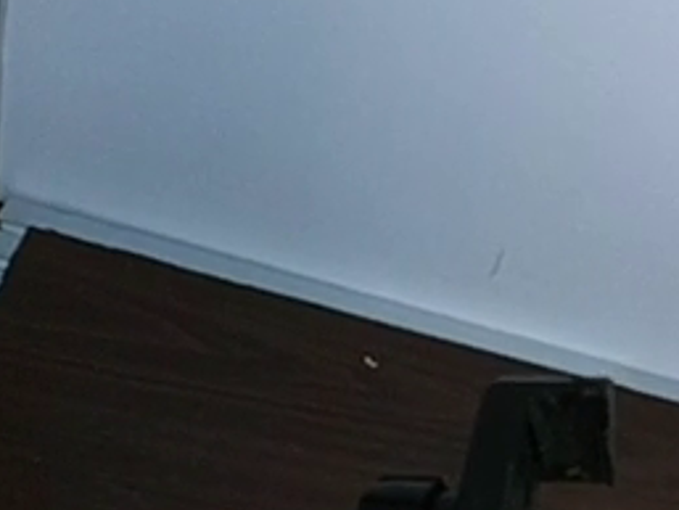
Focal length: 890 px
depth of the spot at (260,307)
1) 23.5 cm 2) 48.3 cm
2
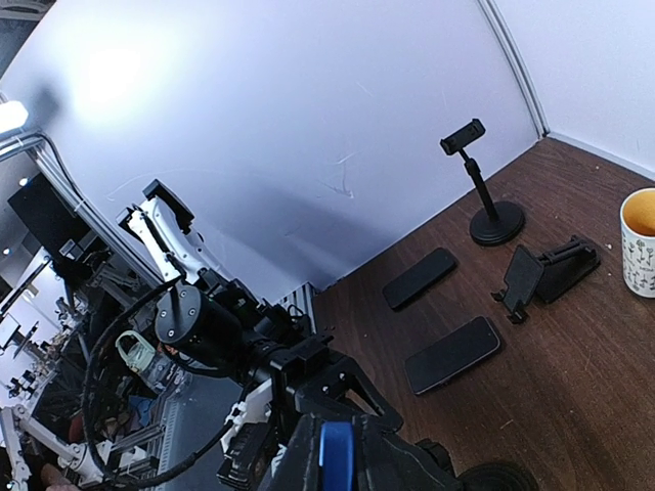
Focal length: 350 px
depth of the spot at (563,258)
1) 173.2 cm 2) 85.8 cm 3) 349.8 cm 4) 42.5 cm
4
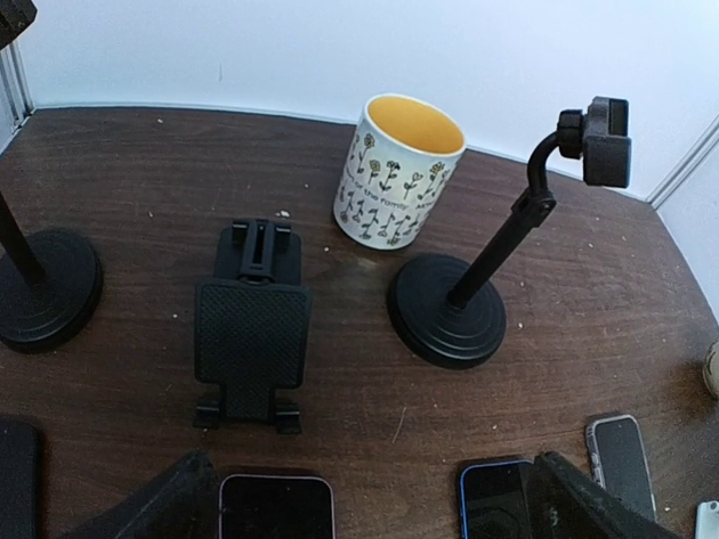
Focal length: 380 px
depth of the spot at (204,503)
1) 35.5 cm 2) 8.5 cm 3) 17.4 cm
2
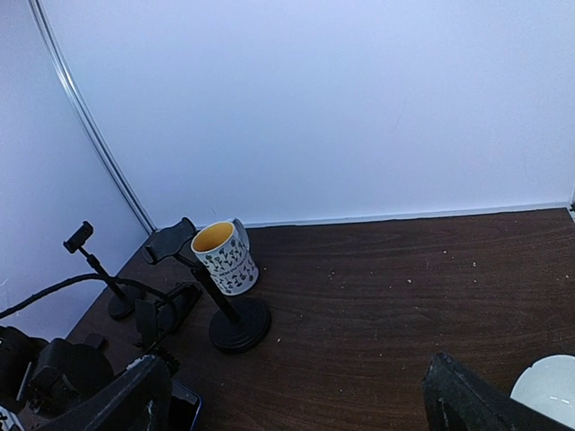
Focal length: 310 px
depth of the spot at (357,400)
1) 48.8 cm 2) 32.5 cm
2
